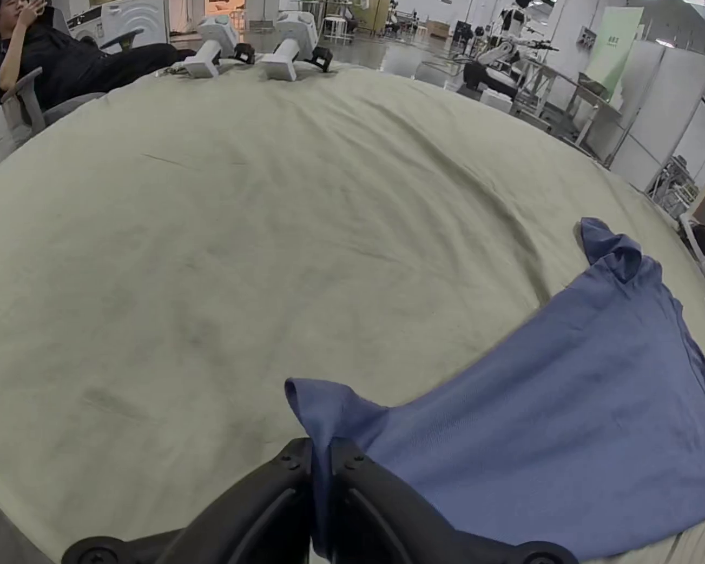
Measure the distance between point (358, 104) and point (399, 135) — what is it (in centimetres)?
15.1

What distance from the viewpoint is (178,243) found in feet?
0.77

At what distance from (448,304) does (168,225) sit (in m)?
0.26

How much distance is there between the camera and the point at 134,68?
0.66 m

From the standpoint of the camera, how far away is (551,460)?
162mm

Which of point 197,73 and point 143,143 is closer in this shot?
point 143,143

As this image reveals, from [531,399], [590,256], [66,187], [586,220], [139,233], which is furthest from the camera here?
[586,220]

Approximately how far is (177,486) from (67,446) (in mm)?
82

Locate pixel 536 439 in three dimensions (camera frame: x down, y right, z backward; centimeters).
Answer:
(10.5, 13.1, -17.1)

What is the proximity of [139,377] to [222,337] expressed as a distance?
0.06 meters

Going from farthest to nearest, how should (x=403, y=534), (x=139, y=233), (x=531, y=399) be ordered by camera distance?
(x=139, y=233), (x=531, y=399), (x=403, y=534)

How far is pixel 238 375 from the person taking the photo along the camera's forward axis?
17.3cm

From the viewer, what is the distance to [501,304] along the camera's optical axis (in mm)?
252

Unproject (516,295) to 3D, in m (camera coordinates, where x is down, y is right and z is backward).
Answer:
(0.010, 0.155, -0.264)

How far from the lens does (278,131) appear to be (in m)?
0.40

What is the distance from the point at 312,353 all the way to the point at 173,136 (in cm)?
39.0

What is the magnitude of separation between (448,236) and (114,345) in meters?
0.30

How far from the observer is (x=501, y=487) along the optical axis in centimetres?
14.9

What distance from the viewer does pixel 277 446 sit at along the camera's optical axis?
0.15m

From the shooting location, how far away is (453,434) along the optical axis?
0.544 ft

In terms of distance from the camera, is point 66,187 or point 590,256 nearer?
point 66,187

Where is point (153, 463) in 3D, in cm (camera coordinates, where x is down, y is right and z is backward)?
(10.1, -11.0, -12.7)

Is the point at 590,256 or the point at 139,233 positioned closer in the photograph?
the point at 139,233
